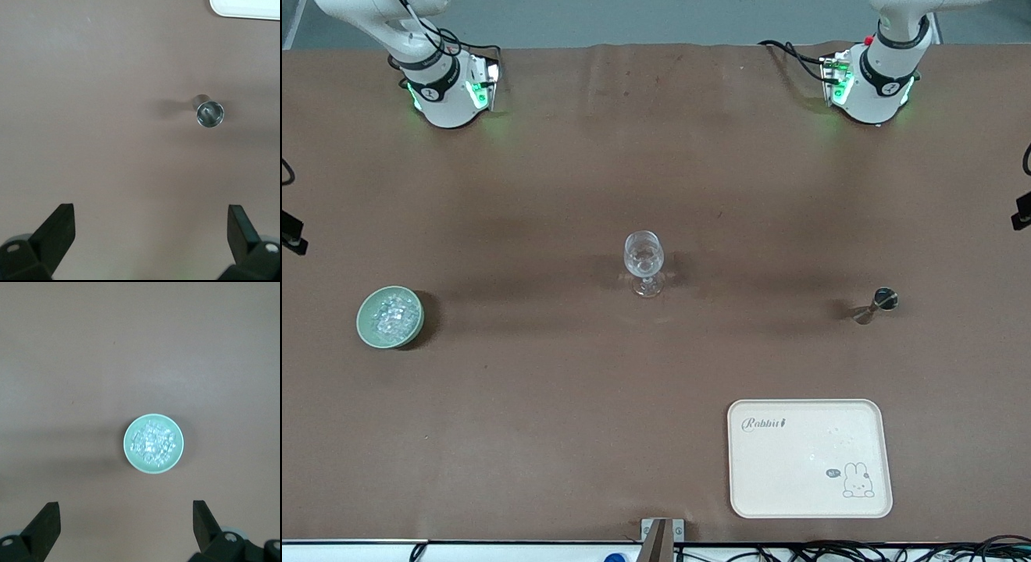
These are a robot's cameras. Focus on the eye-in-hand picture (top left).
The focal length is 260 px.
Prompt: tool tip to the jigger at pixel x=208, y=112, distance please
I need it in m. No need to be exact.
Response: About 0.31 meters

